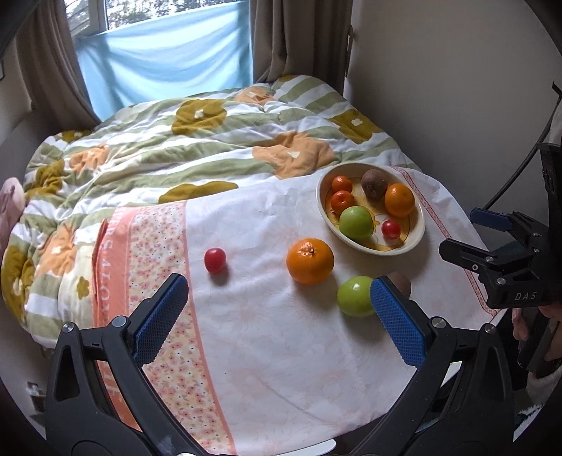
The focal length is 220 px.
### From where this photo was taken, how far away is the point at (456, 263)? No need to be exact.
Approximately 12 cm

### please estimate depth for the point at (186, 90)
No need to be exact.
Approximately 115 cm

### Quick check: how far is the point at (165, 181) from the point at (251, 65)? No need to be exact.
Approximately 95 cm

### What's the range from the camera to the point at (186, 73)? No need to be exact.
Approximately 108 cm

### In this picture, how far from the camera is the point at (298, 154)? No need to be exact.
Approximately 72 cm

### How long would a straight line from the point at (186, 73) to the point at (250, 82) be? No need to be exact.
Approximately 44 cm

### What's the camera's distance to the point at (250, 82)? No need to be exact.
Approximately 123 cm

